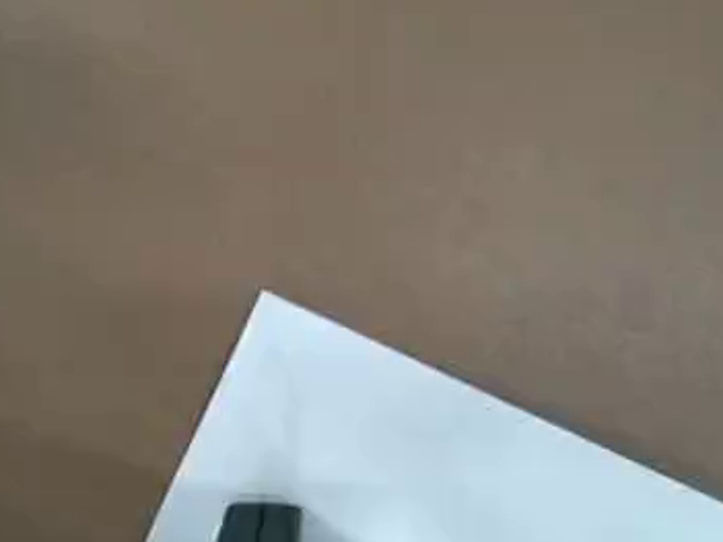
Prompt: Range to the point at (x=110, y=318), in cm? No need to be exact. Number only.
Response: 15

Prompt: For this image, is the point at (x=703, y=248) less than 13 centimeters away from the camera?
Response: no

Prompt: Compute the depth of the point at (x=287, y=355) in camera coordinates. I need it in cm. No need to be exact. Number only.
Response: 15

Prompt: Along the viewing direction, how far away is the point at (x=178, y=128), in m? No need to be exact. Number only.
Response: 0.15

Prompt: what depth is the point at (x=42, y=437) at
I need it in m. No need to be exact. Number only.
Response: 0.15

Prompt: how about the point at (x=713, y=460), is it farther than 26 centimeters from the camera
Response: no

